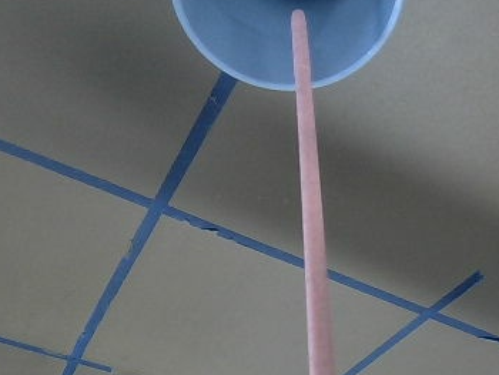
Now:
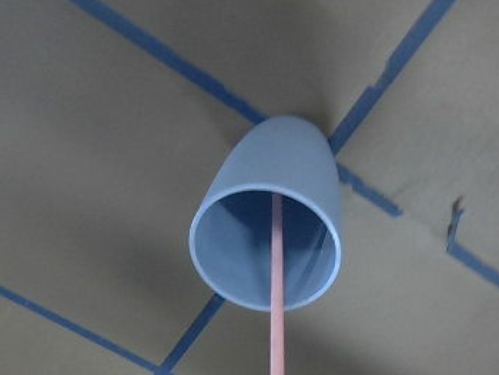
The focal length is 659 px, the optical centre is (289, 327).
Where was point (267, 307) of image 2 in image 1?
[289, 85]
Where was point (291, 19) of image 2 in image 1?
out of view
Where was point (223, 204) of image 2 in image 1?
out of view
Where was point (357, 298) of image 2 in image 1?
[400, 77]
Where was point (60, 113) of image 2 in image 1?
out of view
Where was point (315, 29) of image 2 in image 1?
out of view
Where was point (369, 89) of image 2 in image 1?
out of view
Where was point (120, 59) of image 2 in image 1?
out of view
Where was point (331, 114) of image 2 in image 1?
out of view
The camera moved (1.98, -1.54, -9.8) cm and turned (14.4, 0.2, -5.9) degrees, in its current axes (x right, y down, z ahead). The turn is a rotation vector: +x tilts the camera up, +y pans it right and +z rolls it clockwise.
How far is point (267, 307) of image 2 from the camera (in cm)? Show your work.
Same point in image 1: (289, 85)
Lens distortion: small
Without the rotation = (289, 85) rotated by (-14.4, -0.2, 5.9) degrees = (302, 261)
Parallax in y = 261 - 307 = -46 px
Pixels from centre = 261 - 327 = -66 px
Depth = (focal length × move down - pixels from centre × move ahead) / parallax = (659 × (-1.54) - (-66) × (-9.8)) / (-46) = (-1014.86 - 646.8) / (-46) = -1661.66 / (-46) = 36.1 cm
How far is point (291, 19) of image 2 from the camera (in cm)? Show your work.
Same point in image 1: out of view, so can't triangulate
Depth by eye ≈ 36.1 cm
